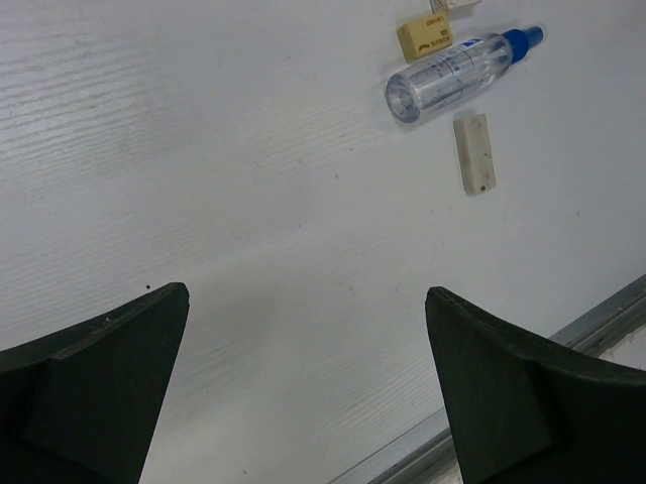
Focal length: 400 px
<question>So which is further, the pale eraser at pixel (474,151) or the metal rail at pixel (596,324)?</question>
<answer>metal rail</answer>
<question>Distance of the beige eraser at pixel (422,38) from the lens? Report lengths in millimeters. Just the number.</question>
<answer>249</answer>
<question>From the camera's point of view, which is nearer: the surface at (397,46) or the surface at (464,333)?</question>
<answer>surface at (464,333)</answer>
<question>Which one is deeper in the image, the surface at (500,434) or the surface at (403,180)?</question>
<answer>surface at (403,180)</answer>
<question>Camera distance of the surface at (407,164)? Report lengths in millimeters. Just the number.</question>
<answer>266</answer>
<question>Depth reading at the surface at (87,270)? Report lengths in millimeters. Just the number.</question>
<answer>198</answer>
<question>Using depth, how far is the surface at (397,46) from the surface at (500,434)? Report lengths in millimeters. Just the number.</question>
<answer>240</answer>
